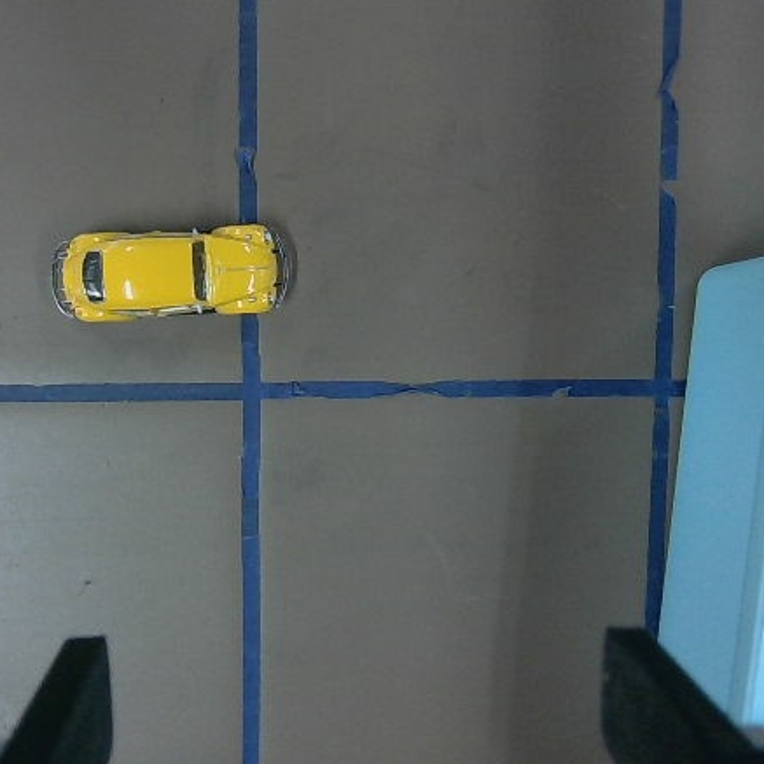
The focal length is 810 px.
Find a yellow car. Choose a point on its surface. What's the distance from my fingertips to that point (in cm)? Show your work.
Where the fingertips would meet: pixel (351, 657), depth ~ 16.0 cm
Yellow car: pixel (114, 278), depth ~ 41.5 cm
Ahead = object depth - fingertip depth = 41.5 - 16.0 = 25.5 cm
Right of the fingertips ~ -10.4 cm
Down from the fingertips ~ -9.8 cm
Distance = sqrt(ahead**2 + right**2 + down**2) = sqrt(25.5**2 + (-10.4)**2 + (-9.8)**2) = 29.2 cm
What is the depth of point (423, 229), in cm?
45.7
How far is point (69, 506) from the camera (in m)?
0.461
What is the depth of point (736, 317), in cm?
41.9
